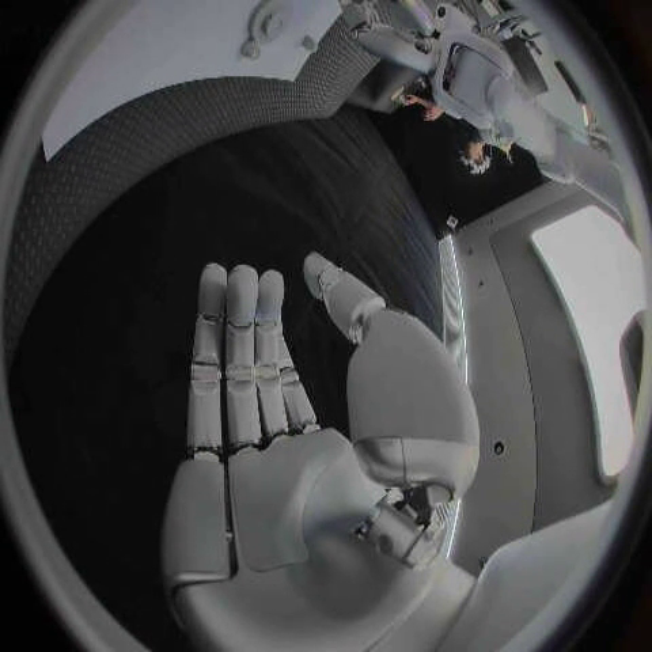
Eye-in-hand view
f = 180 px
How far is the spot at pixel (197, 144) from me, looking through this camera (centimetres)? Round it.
19 centimeters
